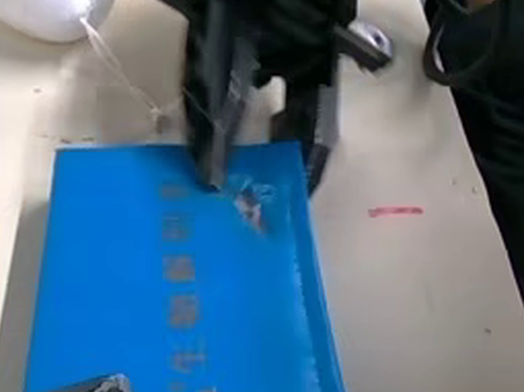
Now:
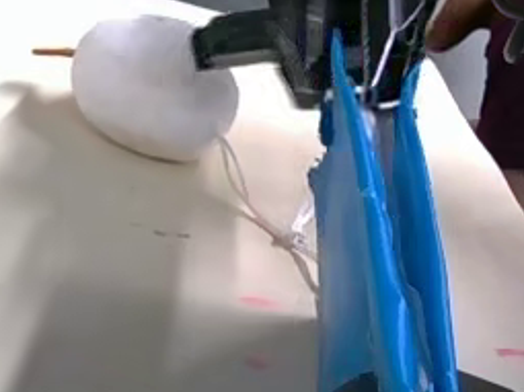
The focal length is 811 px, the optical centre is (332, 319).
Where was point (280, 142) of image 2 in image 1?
out of view
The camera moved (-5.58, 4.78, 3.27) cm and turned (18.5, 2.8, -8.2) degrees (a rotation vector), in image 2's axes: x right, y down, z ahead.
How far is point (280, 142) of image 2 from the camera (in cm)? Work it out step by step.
Match in image 1: out of view, so can't triangulate
Depth by eye ≈ 37.0 cm
